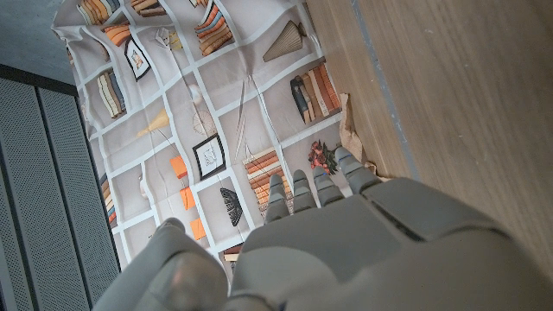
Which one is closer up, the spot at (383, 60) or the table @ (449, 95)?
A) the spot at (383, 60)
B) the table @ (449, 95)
B
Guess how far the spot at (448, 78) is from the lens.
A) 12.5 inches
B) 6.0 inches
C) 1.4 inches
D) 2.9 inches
B
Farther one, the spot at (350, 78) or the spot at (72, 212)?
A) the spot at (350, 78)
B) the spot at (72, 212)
B
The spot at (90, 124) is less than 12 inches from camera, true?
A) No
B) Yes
A
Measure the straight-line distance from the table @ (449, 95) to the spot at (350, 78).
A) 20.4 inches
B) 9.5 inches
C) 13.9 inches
B
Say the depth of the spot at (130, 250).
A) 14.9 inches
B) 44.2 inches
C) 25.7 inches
C
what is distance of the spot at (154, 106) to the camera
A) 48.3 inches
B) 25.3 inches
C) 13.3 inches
B
